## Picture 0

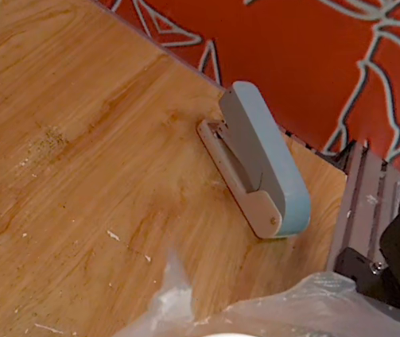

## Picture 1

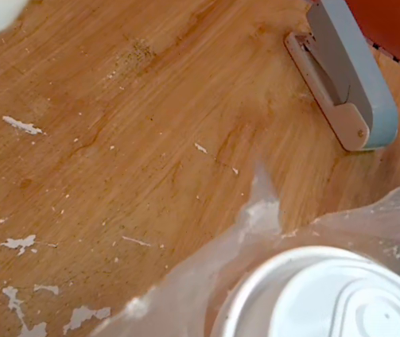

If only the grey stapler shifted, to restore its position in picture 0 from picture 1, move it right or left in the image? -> Left.
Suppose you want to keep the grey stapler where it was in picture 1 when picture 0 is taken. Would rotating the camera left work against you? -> No.
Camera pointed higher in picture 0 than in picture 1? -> Yes.
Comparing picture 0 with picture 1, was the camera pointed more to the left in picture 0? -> No.
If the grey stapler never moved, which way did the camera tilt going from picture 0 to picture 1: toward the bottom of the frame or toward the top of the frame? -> Toward the bottom of the frame.
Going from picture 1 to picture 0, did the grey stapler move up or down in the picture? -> Down.
